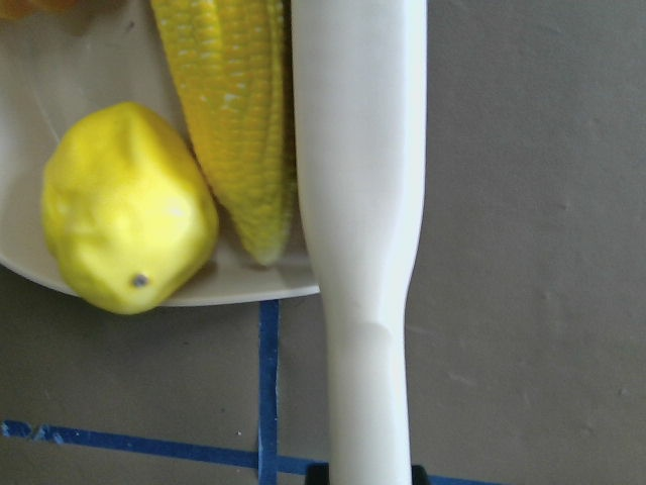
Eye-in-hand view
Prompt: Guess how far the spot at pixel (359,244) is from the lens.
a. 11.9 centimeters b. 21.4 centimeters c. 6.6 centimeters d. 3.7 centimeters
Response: a. 11.9 centimeters

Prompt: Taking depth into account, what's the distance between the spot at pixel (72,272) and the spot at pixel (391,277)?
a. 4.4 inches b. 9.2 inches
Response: a. 4.4 inches

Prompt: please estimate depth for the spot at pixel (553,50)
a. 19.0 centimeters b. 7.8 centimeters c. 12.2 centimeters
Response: a. 19.0 centimeters

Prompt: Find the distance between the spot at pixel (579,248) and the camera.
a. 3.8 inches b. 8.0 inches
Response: b. 8.0 inches

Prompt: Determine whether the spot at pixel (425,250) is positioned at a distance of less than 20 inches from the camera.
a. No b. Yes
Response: b. Yes

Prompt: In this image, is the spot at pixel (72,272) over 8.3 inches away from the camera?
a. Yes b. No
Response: b. No

